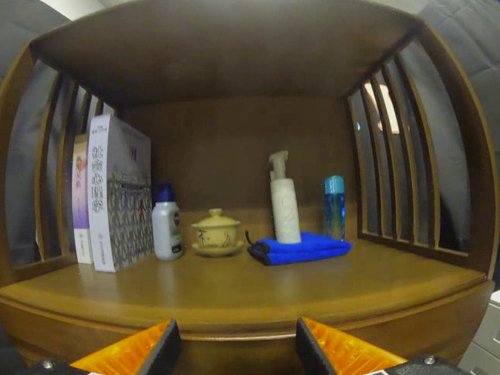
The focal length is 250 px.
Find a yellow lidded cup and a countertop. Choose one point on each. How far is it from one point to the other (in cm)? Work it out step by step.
Yellow lidded cup: at (216, 232), depth ≈ 38.4 cm
Countertop: at (237, 287), depth ≈ 25.0 cm
Offset across the image ≈ 6.4 cm
Depth offset = 38.4 − 25.0 = 13.4 cm
Distance = √(offset across the image² + depth offset²) = √(6.4² + 13.4²) = 14.8 cm
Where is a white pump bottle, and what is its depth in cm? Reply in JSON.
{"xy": [284, 202], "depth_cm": 42.4}
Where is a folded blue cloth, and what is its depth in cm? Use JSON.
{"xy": [303, 249], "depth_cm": 34.0}
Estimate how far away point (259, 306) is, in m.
0.196
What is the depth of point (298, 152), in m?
0.505
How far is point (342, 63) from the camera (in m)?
0.331
